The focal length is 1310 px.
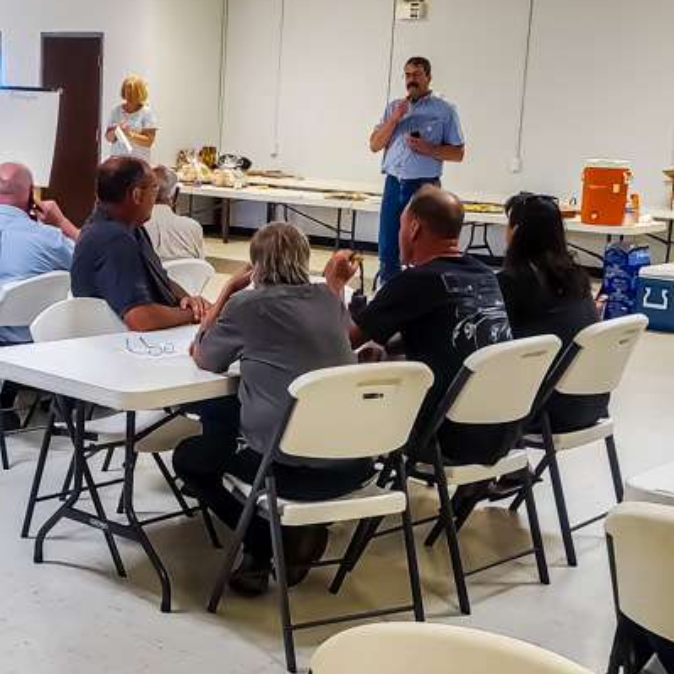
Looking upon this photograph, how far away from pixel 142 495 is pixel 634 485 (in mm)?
2529

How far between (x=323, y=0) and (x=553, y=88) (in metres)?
2.59

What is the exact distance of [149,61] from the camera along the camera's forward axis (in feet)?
42.2

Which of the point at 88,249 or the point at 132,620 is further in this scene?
the point at 88,249

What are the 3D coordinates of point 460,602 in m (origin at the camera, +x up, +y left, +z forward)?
(-0.85, -0.39, 4.23)

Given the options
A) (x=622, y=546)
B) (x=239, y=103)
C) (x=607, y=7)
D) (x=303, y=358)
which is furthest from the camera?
(x=239, y=103)

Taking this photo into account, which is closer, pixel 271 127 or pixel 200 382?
pixel 200 382

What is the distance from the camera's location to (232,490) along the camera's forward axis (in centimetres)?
403

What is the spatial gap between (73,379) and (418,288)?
3.80 ft

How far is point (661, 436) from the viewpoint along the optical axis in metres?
6.54

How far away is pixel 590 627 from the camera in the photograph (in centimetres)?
417

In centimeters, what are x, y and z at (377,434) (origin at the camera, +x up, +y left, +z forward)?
(-28, -11, 379)

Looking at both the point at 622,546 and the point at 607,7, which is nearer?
the point at 622,546

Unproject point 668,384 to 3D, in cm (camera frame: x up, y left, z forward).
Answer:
(-27, -190, 773)

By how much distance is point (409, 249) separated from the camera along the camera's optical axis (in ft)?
14.5

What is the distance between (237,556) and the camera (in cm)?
404

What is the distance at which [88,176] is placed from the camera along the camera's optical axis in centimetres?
1338

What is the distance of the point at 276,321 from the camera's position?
3902mm

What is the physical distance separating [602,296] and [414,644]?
810cm

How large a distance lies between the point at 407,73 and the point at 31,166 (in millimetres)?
3033

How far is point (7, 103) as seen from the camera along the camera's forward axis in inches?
338

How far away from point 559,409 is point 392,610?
1.16 m

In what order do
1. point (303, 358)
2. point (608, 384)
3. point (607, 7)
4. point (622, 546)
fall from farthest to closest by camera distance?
point (607, 7) → point (608, 384) → point (303, 358) → point (622, 546)
